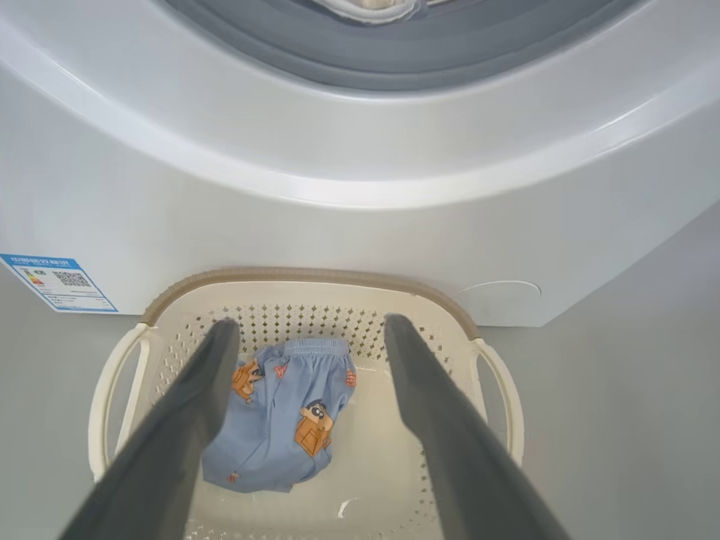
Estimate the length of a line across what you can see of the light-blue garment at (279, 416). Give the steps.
Real size ~ 12.8 cm
Edges: (256, 490), (304, 339)
Size in pixels = sqrt((304 - 256)**2 + (490 - 339)**2) = 158 px
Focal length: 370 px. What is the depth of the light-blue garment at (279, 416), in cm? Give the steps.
Distance from the camera = focal length * real size / size in pixels = 370 * 12.8 / 158 = 30.0 cm
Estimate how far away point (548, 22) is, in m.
0.17
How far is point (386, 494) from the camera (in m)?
0.33
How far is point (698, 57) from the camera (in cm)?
17.5
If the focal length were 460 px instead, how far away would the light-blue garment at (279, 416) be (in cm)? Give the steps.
Distance from the camera = focal length * real size / size in pixels = 460 * 12.8 / 158 = 37.3 cm
